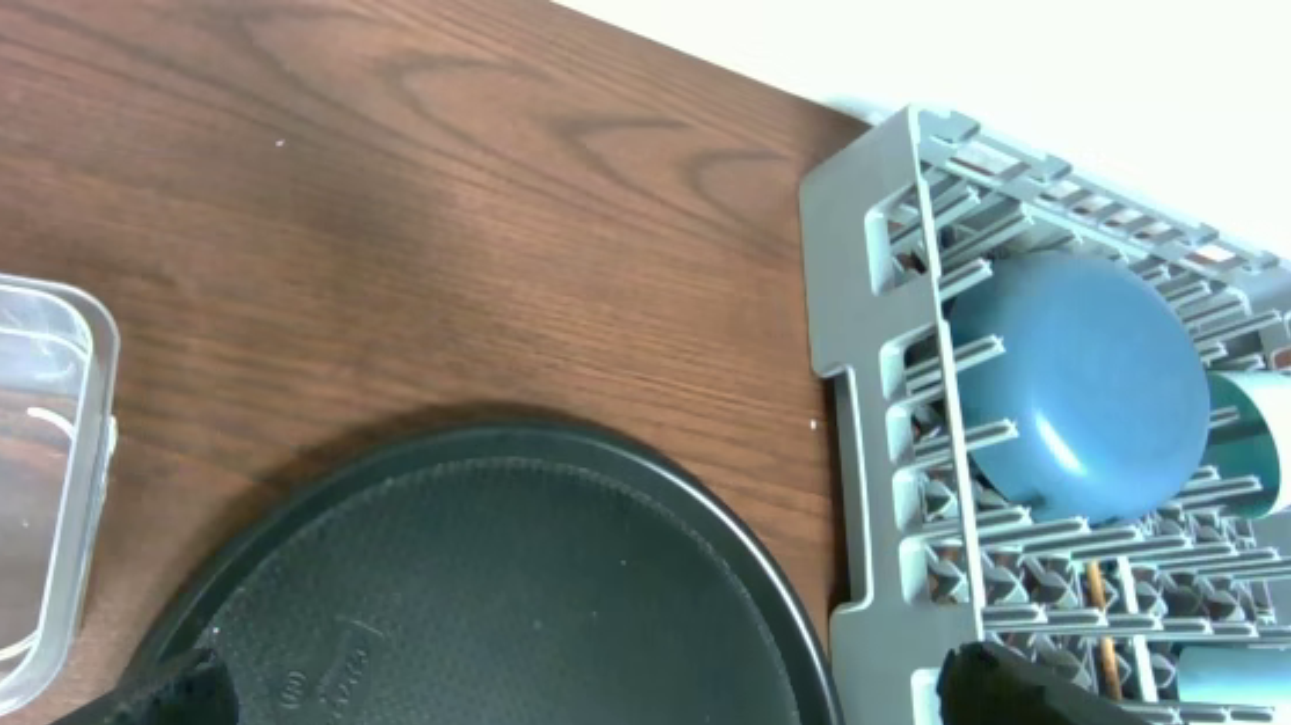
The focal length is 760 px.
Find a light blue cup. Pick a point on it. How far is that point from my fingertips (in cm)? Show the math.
Where the fingertips would meet: pixel (584, 684), depth ≈ 9.5 cm
Light blue cup: pixel (1099, 385), depth ≈ 46.7 cm
Forward = object depth - fingertip depth = 46.7 - 9.5 = 37.2 cm
Right of the fingertips ≈ 31.8 cm
Down from the fingertips ≈ -5.4 cm
Straight-line distance = √(forward² + right² + down²) = √(37.2² + 31.8² + (-5.4)²) = 49.2 cm
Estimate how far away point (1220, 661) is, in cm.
53.0
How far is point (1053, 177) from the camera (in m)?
0.545
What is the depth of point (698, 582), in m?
0.419
